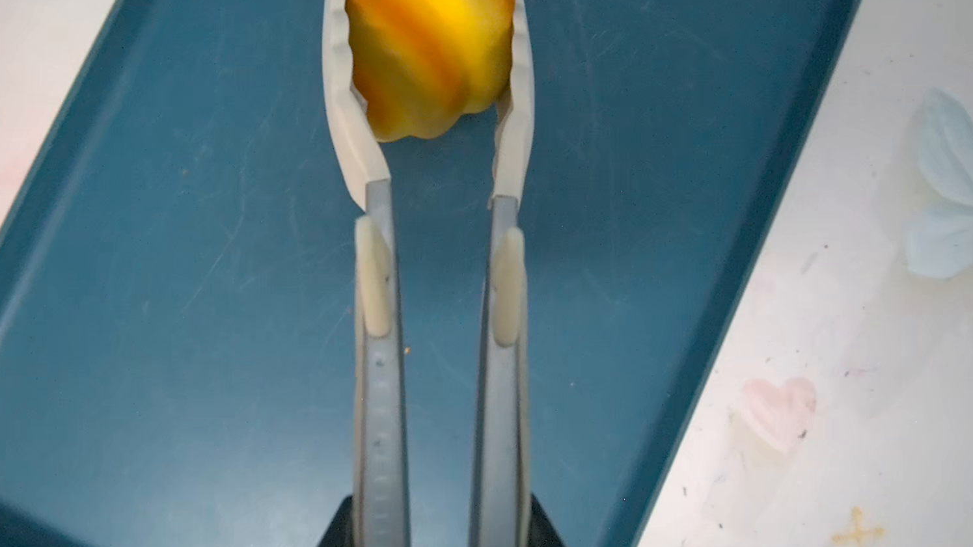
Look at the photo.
[request] I'd like the distance from the camera to the dark blue tray located at (129, 438). (in cm) Format: JSON
[reply] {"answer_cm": 17.5}
[request] The gripper needs to line up with the dark blue tray located at (129, 438); what side-to-side move does that take? (in cm) Format: JSON Positive means right.
[reply] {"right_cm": -11.9}
